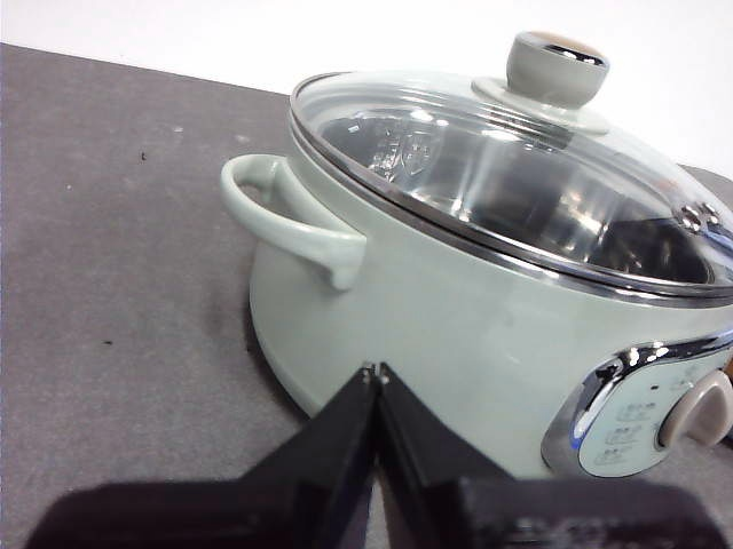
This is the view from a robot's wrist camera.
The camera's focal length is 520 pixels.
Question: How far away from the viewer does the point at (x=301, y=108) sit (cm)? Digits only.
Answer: 25

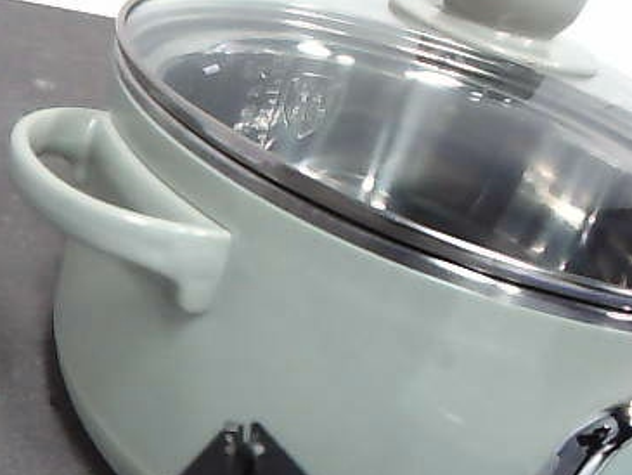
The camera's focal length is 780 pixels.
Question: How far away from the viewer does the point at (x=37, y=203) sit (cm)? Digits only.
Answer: 19

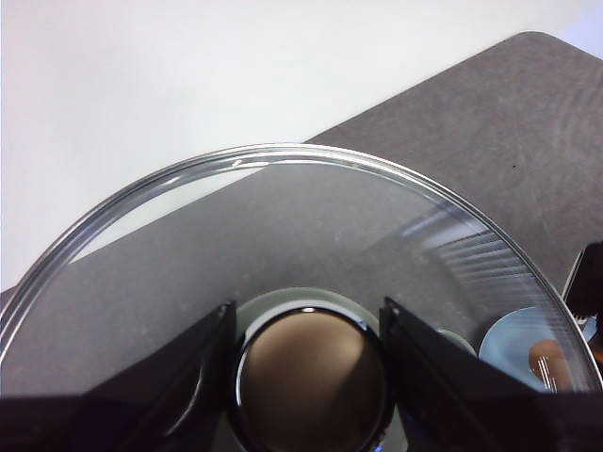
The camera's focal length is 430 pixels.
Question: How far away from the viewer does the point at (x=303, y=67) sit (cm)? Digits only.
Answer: 72

